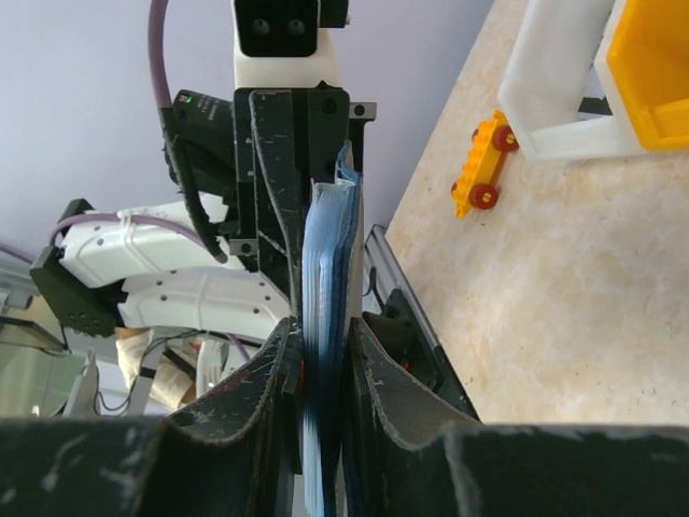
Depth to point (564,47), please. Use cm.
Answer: 39.2
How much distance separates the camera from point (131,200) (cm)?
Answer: 76.0
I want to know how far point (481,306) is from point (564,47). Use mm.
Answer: 241
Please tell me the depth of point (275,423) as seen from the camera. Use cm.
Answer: 6.9
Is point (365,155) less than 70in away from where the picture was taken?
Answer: yep
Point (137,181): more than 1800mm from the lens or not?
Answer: nope
